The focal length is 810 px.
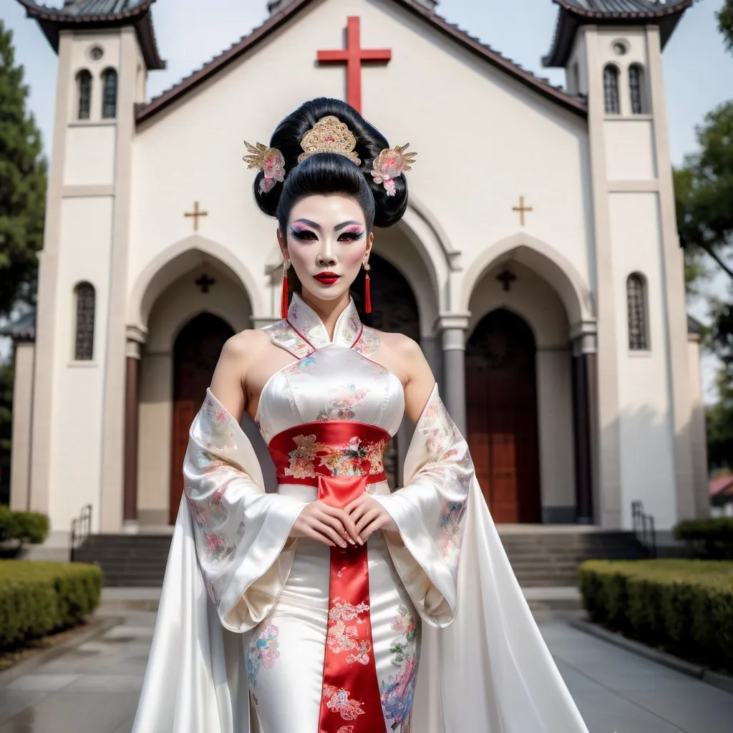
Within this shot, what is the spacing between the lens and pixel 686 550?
13.3 m

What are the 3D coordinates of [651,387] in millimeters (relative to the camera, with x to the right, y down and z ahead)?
(4961, 368, 14047)

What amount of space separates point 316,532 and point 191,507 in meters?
0.51

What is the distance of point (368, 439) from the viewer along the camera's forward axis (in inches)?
101

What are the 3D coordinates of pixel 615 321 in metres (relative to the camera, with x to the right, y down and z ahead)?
(4.39, -0.79, 14.18)

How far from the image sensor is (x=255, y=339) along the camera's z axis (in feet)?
8.83

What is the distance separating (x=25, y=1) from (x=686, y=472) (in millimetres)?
14403

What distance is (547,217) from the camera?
47.8ft

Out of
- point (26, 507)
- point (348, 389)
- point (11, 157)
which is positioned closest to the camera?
point (348, 389)

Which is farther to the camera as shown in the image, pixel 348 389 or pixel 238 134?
pixel 238 134

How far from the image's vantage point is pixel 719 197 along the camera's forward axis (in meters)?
21.5

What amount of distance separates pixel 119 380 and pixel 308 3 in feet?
25.2

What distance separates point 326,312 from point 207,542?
87 cm

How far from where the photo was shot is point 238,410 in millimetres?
2641

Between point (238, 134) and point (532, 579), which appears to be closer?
point (532, 579)

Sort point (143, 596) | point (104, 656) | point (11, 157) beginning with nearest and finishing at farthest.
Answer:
point (104, 656), point (143, 596), point (11, 157)

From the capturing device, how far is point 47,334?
551 inches

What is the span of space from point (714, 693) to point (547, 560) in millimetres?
6841

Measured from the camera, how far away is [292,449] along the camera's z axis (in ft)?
8.36

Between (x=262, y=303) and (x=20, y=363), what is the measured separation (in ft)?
15.7

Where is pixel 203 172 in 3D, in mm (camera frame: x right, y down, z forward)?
(-2941, -3509, 14547)

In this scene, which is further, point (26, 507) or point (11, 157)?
point (11, 157)

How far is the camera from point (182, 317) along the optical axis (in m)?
16.4
